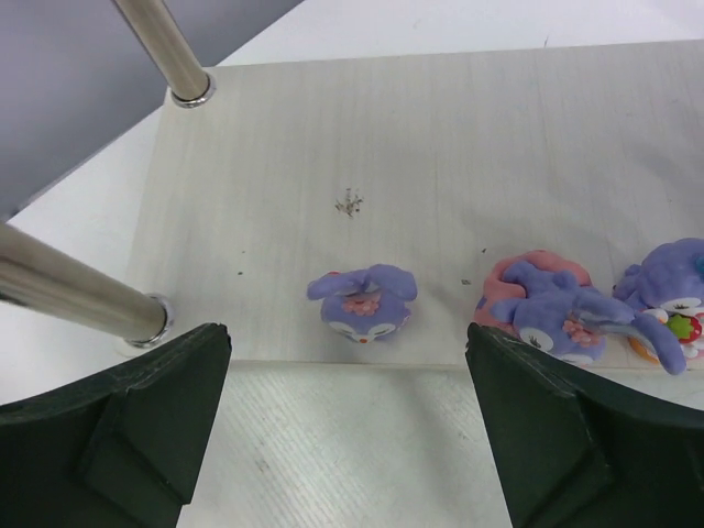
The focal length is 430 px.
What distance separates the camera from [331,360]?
22.0 centimetres

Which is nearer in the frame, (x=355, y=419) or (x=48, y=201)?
(x=355, y=419)

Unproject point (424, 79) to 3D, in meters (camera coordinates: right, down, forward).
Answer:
(0.047, -0.116, 0.273)

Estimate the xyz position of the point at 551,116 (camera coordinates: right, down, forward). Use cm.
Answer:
(12.0, -8.7, 25.4)

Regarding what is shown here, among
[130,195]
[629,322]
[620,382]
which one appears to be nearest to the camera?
[629,322]

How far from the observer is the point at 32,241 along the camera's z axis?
154 millimetres

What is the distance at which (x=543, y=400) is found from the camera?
9.0 cm

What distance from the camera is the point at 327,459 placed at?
26.4 centimetres

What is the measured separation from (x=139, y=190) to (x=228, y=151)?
12.0 centimetres

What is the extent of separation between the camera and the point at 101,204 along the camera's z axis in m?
0.347

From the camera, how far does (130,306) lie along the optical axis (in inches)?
8.15

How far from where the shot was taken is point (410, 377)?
27.5 centimetres

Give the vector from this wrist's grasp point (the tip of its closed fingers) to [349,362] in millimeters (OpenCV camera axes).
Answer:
(3, 32, 70)

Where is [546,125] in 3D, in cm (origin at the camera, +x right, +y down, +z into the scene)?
(11.5, -8.0, 25.3)

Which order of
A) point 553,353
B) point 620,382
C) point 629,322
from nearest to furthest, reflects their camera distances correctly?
point 629,322 → point 553,353 → point 620,382

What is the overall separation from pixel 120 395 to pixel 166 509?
3.7cm

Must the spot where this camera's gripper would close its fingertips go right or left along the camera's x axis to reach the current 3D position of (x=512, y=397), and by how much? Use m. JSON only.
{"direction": "right", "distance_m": 0.044}

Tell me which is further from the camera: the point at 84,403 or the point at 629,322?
the point at 629,322

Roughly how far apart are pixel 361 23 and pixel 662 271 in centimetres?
32.2

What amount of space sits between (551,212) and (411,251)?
7.9 cm

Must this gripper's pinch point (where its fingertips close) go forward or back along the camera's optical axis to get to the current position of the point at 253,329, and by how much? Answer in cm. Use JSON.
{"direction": "forward", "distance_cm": 8.1}

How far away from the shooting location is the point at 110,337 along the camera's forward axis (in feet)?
1.008

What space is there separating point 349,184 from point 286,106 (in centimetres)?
7.2

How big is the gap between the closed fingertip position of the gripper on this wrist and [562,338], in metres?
0.084

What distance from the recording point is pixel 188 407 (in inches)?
4.46

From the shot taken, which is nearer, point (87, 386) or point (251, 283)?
point (87, 386)

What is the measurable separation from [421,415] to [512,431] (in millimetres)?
167
